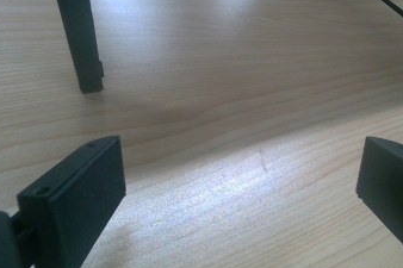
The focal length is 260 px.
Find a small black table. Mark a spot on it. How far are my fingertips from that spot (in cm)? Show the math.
Where the fingertips would meet: at (240, 147), depth ≈ 11.4 cm
Small black table: at (81, 41), depth ≈ 11.9 cm
Forward = object depth - fingertip depth = 11.9 - 11.4 = 0.5 cm
Right of the fingertips ≈ -7.3 cm
Down from the fingertips ≈ -4.9 cm
Distance = sqrt(forward^2 + right^2 + down^2) = sqrt(0.5^2 + (-7.3)^2 + (-4.9)^2) = 8.8 cm
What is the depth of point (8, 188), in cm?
11.0
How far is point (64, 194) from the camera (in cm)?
6.2
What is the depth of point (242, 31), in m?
0.235
